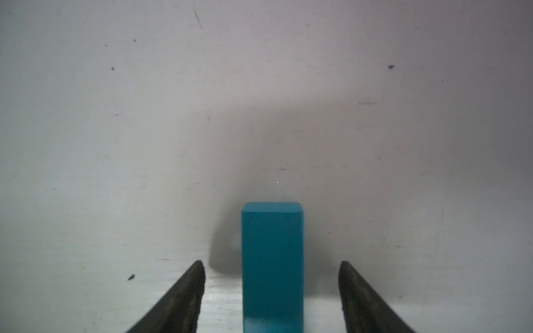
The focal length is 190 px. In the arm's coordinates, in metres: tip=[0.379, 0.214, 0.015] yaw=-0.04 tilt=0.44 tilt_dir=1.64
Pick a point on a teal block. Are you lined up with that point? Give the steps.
Teal block: at (272, 259)
Going straight down, the gripper lands at: (268, 271)
Error right in the picture ≈ 0.003 m
Error up in the picture ≈ 0.010 m
Picture right, in the arm's axes = (cos(yaw), sin(yaw)) = (cos(-0.04), sin(-0.04)) = (0.999, -0.040)
Picture up, in the arm's axes = (-sin(yaw), cos(yaw)) = (0.040, 0.999)
Move = error right × picture right + error up × picture up = 0.003 × (0.999, -0.040) + 0.010 × (0.040, 0.999) = (0.003, 0.010) m
Target = tip + move = (0.379, 0.214) + (0.003, 0.010) = (0.382, 0.224) m
Distance to move = √(0.003² + 0.010²) = 0.010 m
Lined up (within 0.02 m)? 0.010 < 0.02, so yes
